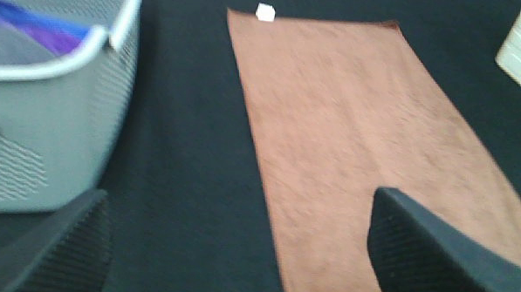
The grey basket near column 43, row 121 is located 26.7 centimetres from the end effector's fingertips.
